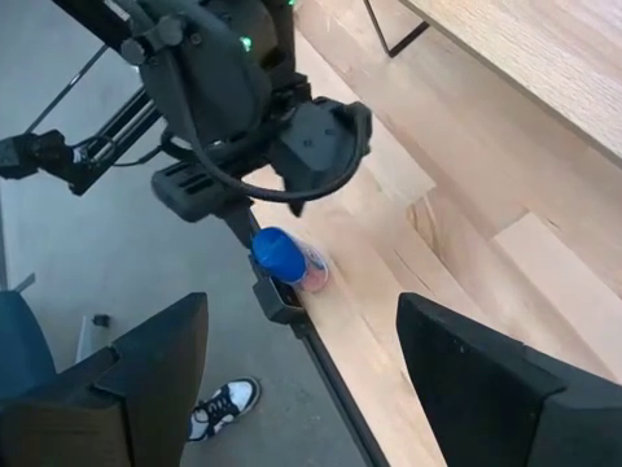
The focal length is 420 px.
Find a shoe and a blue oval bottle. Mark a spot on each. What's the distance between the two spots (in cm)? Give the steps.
Shoe: pixel (226, 402), depth ≈ 137.2 cm
Blue oval bottle: pixel (280, 254), depth ≈ 41.3 cm
Offset across the image ≈ 54.3 cm
Depth offset = 137.2 - 41.3 = 95.9 cm
Total distance = √(offset across the image² + depth offset²) = √(54.3² + 95.9²) = 110.2 cm
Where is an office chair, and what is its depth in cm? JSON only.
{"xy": [0, 350], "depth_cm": 121.3}
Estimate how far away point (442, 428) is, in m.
0.086
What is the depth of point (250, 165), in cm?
31.0
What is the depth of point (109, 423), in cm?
5.3
